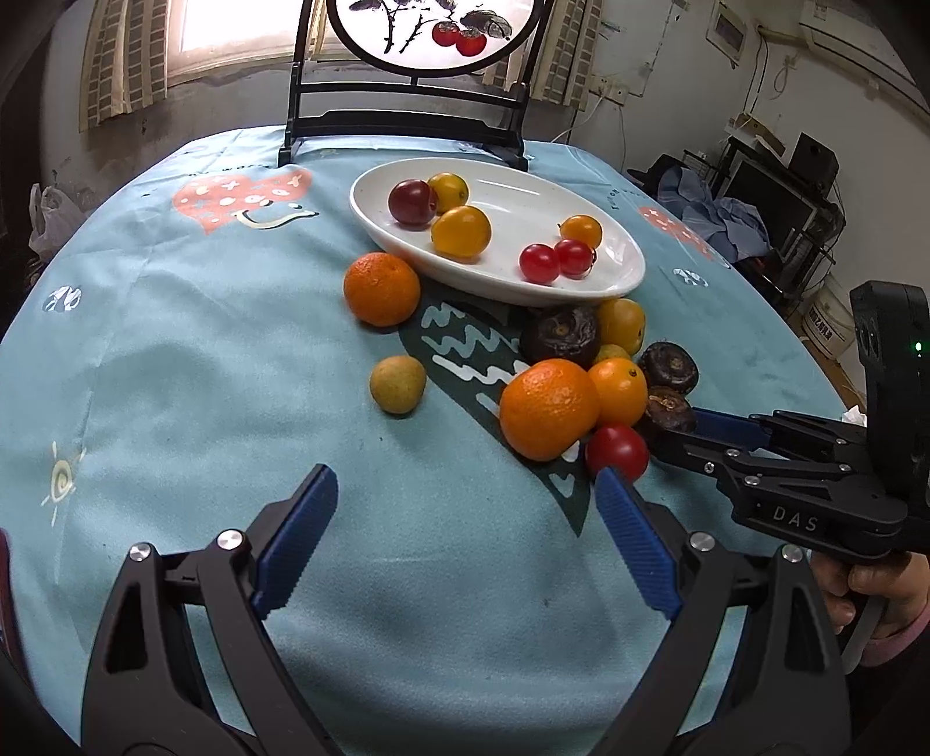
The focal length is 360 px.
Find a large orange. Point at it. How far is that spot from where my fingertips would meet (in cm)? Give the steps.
Where the fingertips would meet: at (464, 461), depth ≈ 13.1 cm
Large orange: at (550, 405), depth ≈ 14.0 cm
Forward = object depth − fingertip depth = 14.0 − 13.1 = 0.9 cm
Right of the fingertips ≈ 3.4 cm
Down from the fingertips ≈ -2.0 cm
Straight-line distance = √(forward² + right² + down²) = √(0.9² + 3.4² + (-2.0)²) = 4.0 cm
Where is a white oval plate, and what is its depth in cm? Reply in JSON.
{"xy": [524, 208], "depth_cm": 35.5}
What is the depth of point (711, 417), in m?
0.176
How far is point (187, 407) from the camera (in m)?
0.135
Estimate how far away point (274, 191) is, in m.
0.291
